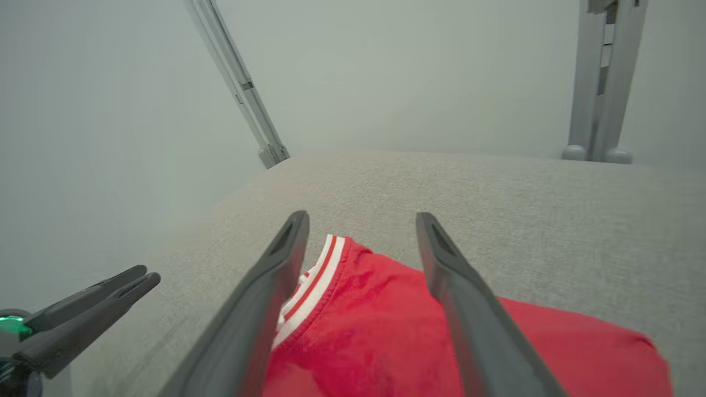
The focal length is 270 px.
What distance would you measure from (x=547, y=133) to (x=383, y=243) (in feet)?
1.509

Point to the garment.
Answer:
[375,331]

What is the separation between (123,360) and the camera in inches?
10.38

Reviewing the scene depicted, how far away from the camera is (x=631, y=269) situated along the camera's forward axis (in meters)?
0.177

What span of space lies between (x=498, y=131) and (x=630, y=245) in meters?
0.431

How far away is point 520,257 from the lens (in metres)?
0.215

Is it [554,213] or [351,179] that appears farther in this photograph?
[351,179]

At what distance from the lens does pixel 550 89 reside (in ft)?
1.585

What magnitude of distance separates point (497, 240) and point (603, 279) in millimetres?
75

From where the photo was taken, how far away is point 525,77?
1.626 ft

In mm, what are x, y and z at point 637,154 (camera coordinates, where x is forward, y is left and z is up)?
(449, -495, 72)

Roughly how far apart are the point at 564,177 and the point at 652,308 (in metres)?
0.171

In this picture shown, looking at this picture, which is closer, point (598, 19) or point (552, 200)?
point (552, 200)

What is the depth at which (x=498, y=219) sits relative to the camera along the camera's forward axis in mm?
260

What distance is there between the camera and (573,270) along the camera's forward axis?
19.1 cm

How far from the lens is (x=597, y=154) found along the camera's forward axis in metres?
0.492

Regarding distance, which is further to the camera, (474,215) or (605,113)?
(605,113)

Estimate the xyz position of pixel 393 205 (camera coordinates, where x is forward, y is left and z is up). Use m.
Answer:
(0.335, -0.051, -0.012)
